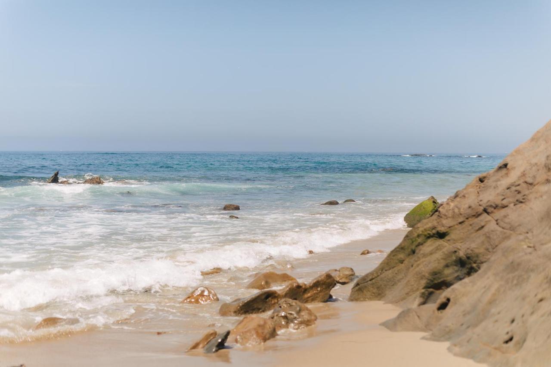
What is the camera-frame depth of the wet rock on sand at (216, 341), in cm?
446.9
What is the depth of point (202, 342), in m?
4.660
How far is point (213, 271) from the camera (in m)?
8.344
